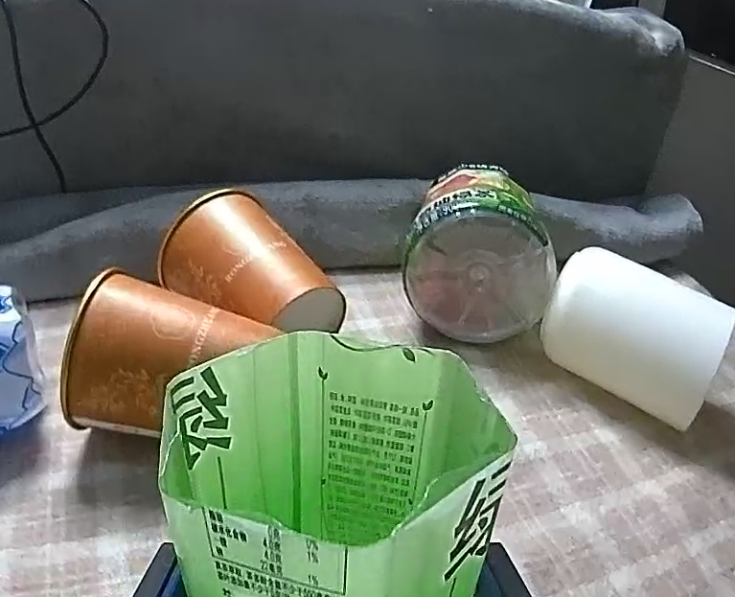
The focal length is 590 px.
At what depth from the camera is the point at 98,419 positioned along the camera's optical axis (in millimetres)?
212

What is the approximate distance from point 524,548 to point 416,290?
5.88 inches

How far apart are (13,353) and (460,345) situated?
230 mm

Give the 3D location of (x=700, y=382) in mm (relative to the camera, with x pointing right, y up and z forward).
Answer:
(162, -34, 253)

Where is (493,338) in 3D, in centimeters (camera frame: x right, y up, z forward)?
(7.0, -2.1, 32.4)

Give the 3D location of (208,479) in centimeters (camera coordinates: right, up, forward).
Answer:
(-3.0, -3.3, 10.4)

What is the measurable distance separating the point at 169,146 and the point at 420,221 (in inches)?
6.57

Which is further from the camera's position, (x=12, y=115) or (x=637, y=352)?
(x=12, y=115)

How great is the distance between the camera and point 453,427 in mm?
111

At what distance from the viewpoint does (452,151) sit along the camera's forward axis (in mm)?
424

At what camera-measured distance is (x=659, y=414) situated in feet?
0.904

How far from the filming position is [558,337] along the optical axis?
297 millimetres

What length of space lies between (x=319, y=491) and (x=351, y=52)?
1.027ft

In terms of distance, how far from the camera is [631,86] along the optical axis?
0.438 metres

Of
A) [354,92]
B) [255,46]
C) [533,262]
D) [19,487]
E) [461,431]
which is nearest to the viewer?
[461,431]

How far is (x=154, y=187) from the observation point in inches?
14.22

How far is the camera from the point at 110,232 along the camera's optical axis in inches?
12.75

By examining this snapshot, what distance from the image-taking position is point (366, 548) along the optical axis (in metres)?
0.070

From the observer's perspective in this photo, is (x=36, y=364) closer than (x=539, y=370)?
Yes

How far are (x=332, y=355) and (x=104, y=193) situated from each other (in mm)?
288

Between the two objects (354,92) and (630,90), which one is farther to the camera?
(630,90)

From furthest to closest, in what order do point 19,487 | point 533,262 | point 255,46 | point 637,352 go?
1. point 255,46
2. point 533,262
3. point 637,352
4. point 19,487

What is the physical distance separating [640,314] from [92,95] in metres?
0.328
